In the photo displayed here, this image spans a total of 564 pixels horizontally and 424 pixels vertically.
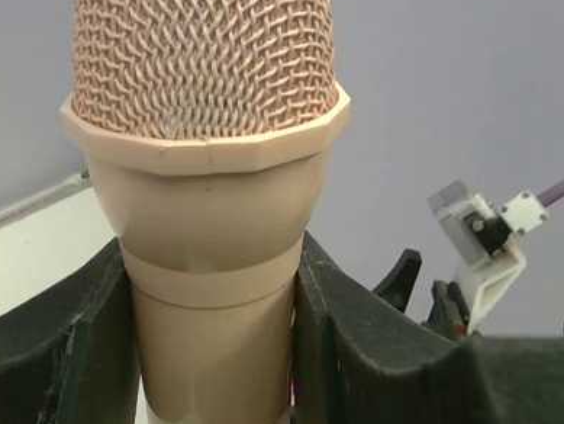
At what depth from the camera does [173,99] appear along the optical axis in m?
0.081

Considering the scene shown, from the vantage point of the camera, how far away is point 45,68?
0.634 metres

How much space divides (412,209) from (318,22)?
0.570 metres

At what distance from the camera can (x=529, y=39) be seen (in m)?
0.519

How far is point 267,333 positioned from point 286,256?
17mm

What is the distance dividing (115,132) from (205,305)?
0.035 metres

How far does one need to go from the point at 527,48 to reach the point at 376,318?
0.510m

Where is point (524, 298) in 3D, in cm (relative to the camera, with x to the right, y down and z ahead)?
(25.4, 9.0, 62.1)

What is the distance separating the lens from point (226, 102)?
0.082 m

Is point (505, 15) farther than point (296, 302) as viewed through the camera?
Yes

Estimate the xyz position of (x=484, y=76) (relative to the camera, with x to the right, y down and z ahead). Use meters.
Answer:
(0.195, -0.131, 0.550)

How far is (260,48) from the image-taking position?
0.267 feet

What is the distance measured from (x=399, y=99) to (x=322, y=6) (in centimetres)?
52.9

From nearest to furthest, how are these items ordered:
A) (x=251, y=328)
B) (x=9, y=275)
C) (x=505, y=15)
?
(x=251, y=328)
(x=505, y=15)
(x=9, y=275)

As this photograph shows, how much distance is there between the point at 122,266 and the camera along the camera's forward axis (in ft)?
0.369

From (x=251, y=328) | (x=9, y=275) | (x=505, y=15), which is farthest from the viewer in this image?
(x=9, y=275)

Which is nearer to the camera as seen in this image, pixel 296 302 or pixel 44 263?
pixel 296 302

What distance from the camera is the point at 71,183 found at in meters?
0.807

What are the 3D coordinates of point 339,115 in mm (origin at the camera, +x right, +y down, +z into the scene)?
(9, -16, 93)

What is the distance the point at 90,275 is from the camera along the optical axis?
107 mm

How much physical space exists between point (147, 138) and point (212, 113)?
10mm

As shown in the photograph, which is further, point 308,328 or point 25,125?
point 25,125

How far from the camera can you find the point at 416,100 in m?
0.590
